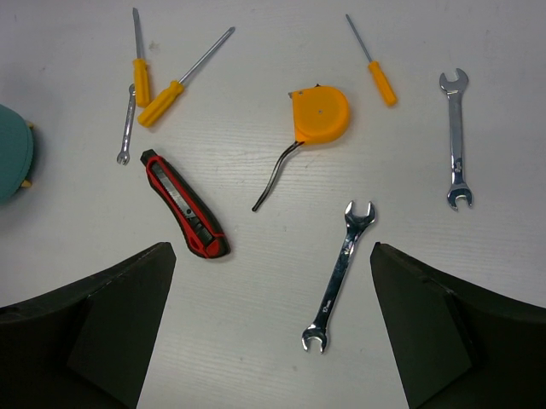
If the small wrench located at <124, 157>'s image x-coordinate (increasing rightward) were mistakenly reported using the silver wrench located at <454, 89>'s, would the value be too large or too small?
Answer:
too large
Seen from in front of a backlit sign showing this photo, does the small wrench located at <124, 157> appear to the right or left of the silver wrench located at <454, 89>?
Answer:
left
